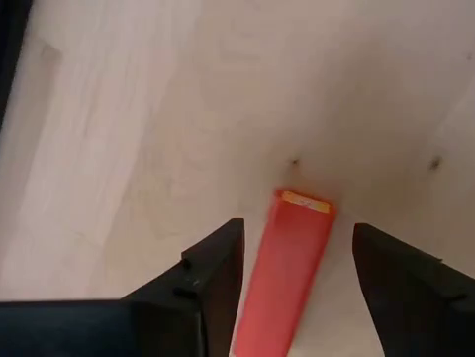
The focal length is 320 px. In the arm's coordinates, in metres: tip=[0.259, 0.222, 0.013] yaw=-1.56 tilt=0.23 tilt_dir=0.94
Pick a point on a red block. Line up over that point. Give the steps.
Red block: pixel (290, 267)
Spot straight below the gripper: (311, 226)
Gap right in the image: about -0.007 m
Gap up in the image: about -0.016 m
Image right, in the arm's axes = (cos(yaw), sin(yaw)) = (cos(-1.56), sin(-1.56)) = (0.011, -1.000)
Image up, in the arm's axes = (-sin(yaw), cos(yaw)) = (1.000, 0.011)
Move = gap right * image right + gap up * image up = -0.007 * (0.011, -1.000) + (-0.016) * (1.000, 0.011) = (-0.016, 0.007) m
Target = tip + move = (0.259, 0.222) + (-0.016, 0.007) = (0.243, 0.229) m
Distance to move = sqrt((-0.016)^2 + 0.007^2) = 0.017 m
Lined up to begin with (within 0.02 m)? 0.017 < 0.02, so yes
